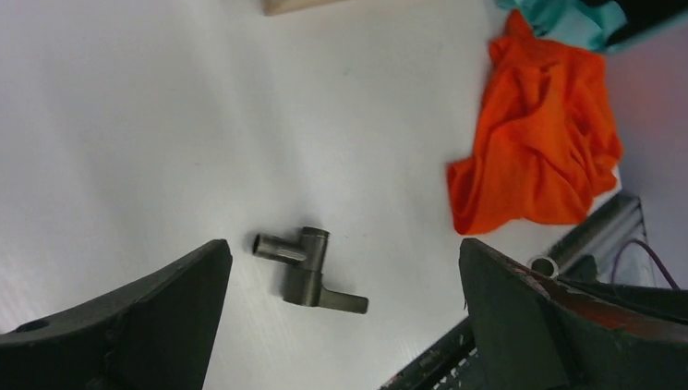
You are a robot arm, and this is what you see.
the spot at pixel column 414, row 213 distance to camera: 0.43 m.
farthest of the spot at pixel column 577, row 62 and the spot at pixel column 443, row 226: The spot at pixel column 577, row 62.
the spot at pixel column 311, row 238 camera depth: 0.34 m.
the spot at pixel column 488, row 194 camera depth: 0.46 m.
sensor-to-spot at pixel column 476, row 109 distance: 0.49 m.
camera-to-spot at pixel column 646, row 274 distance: 0.73 m.
